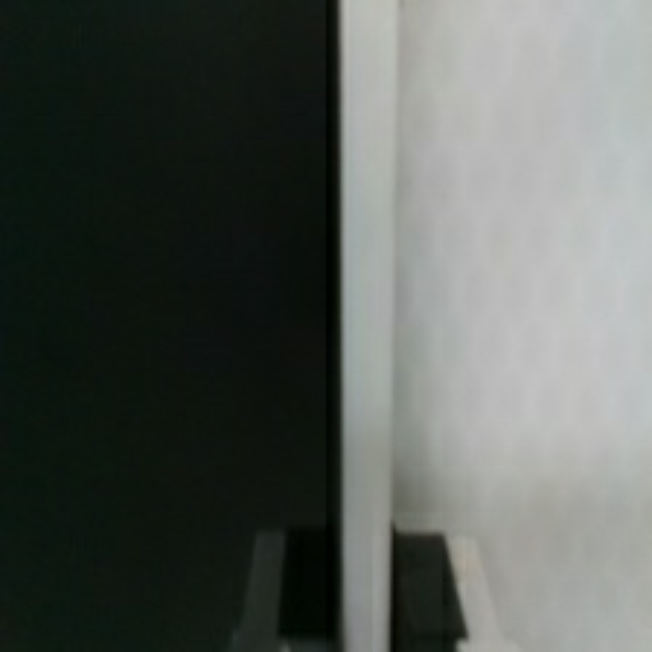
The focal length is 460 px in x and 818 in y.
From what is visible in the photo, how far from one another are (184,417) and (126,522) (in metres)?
0.026

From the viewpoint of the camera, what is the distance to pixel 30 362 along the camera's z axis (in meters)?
0.127

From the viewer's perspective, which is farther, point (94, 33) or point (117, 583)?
point (117, 583)

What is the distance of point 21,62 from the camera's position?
4.60 inches

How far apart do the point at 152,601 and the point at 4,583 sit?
48mm

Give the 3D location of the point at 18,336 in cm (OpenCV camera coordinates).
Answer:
(-8.5, 0.2, 12.6)

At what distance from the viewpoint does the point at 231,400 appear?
123mm

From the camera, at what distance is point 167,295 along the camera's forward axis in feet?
0.397

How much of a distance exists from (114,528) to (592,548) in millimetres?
133

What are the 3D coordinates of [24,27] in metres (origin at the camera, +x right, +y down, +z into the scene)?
(-0.077, -0.041, 0.115)

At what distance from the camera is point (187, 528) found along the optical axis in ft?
0.426

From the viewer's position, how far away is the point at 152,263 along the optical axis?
0.394 ft

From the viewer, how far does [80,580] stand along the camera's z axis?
0.446ft

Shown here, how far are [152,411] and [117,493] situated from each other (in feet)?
0.061

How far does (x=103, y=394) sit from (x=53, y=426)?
0.054ft

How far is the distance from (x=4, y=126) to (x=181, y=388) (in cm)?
5.9

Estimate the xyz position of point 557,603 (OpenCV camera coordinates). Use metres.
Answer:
(0.063, 0.044, 0.127)

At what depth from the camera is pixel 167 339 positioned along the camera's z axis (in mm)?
122

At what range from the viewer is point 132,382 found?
0.125m
